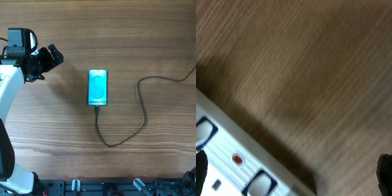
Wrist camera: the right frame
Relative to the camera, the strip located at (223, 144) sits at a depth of 5 inches.
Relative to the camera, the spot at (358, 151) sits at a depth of 5 inches.
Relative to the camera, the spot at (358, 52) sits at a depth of 5 inches.
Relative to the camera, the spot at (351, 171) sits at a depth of 5 inches.
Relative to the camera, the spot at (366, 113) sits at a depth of 5 inches.
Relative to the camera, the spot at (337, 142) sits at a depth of 5 inches.
